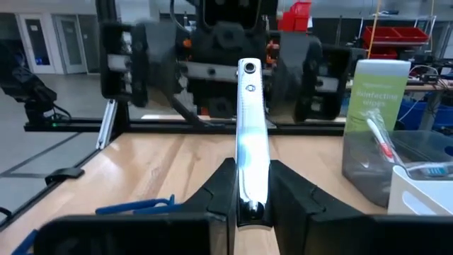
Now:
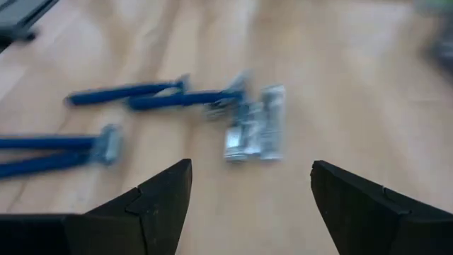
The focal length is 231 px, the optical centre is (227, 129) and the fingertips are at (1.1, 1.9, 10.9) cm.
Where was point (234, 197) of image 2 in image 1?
out of view
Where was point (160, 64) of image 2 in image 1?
[160, 188]
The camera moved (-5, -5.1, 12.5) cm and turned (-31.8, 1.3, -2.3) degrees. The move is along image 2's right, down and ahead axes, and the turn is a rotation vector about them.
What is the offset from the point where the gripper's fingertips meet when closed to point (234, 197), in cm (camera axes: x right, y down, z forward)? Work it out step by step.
In image 1: out of view, so can't triangulate
Estimated depth ≈ 17.0 cm
Right of the camera = (x - centre x) × depth / focal length = (234 - 227) × 17.0 / 231 = 0.5 cm
Down from the camera = (y - centre y) × depth / focal length = (197 - 129) × 17.0 / 231 = 5.0 cm
Offset = (right, down, depth) - fingertips = (0.5, 5.0, 17.0) - (1.1, 1.9, 10.9) = (-0.6, 3.1, 6.1) cm
Would the fingertips close on that exact spot? no
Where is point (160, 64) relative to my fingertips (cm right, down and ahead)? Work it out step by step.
In image 1: (160, 188)
Lens distortion: small, but the parallax is too slight for a reliable depth
Estimated depth ≈ 26.5 cm
Right of the camera = (x - centre x) × depth / focal length = (160 - 227) × 26.5 / 231 = -7.7 cm
Down from the camera = (y - centre y) × depth / focal length = (64 - 129) × 26.5 / 231 = -7.5 cm
Offset = (right, down, depth) - fingertips = (-7.7, -7.5, 26.5) - (1.1, 1.9, 10.9) = (-8.8, -9.4, 15.6) cm
Would the fingertips close on that exact spot? no
